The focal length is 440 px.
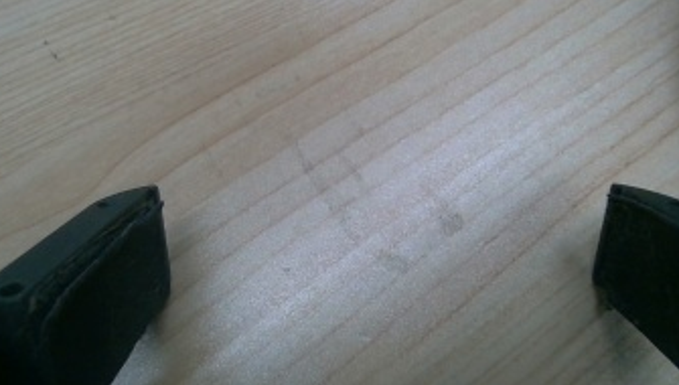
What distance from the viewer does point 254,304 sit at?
0.318ft

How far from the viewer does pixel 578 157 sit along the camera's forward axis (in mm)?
109

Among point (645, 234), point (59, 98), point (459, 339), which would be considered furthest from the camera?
point (59, 98)

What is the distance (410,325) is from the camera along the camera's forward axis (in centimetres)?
9.5

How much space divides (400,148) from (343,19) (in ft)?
0.14

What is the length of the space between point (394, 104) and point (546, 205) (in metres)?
0.04

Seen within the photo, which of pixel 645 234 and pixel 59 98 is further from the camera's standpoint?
pixel 59 98

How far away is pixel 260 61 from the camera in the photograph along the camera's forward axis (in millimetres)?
120

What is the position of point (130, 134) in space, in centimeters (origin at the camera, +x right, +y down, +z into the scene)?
(-5.4, -1.5, 11.2)

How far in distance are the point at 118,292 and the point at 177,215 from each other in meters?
0.04

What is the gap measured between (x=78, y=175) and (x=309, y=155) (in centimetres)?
5.8

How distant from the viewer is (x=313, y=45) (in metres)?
0.12

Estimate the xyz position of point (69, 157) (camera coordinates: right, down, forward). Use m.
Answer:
(-0.068, -0.009, 0.110)

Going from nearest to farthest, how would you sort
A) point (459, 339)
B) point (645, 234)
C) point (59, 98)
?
1. point (645, 234)
2. point (459, 339)
3. point (59, 98)

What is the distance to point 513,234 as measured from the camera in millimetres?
102

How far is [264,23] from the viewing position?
12.5 cm

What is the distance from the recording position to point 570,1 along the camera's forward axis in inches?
5.02

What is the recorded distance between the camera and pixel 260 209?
0.10 m

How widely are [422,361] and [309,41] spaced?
0.09m

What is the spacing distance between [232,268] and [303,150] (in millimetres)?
33

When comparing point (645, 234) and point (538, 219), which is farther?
point (538, 219)

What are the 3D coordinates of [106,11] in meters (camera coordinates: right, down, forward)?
(-0.069, -0.054, 0.127)

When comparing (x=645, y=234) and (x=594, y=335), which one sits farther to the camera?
(x=594, y=335)
